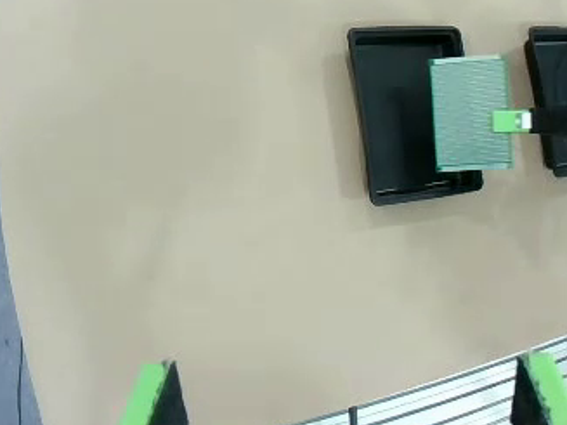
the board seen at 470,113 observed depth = 0.615 m
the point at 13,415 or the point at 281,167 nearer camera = the point at 281,167
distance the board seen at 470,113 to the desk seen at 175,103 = 0.299 m
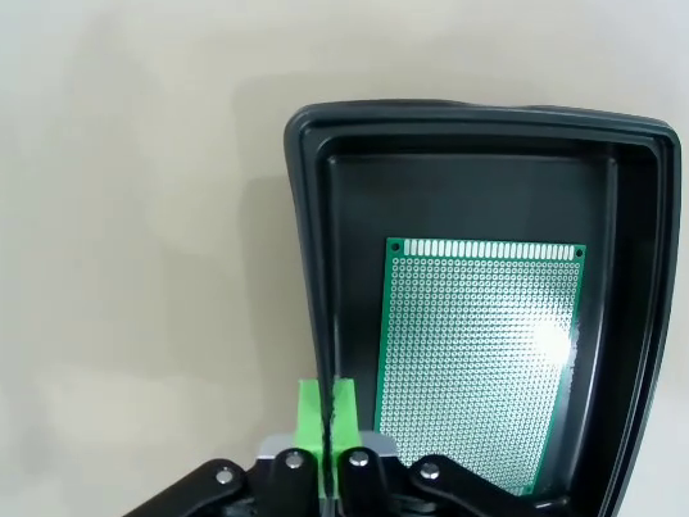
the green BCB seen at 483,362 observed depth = 0.173 m
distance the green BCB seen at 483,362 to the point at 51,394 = 0.180 m
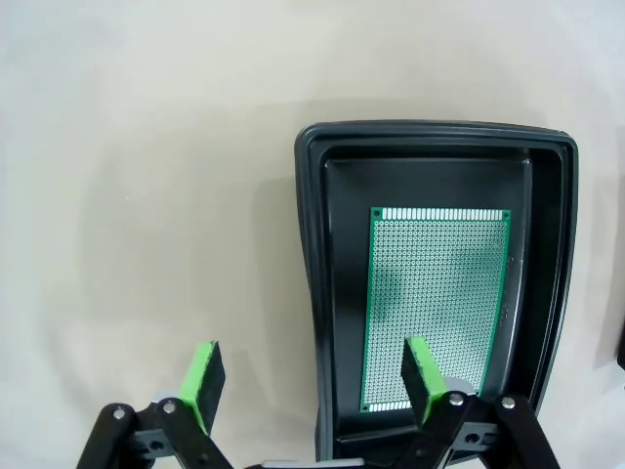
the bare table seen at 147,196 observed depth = 0.159 m
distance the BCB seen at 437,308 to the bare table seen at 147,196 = 0.161 m
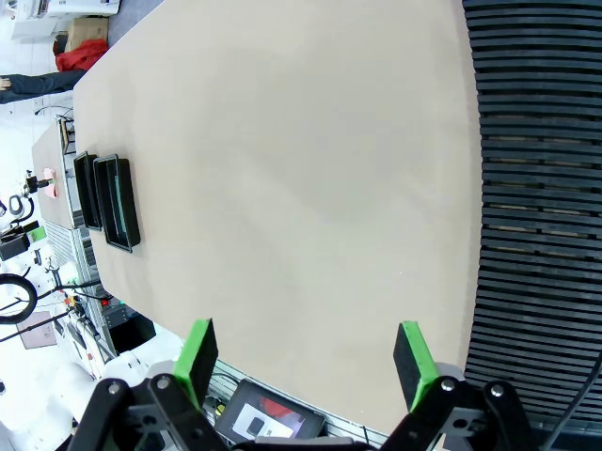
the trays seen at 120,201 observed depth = 0.564 m
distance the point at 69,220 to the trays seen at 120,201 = 1.306 m
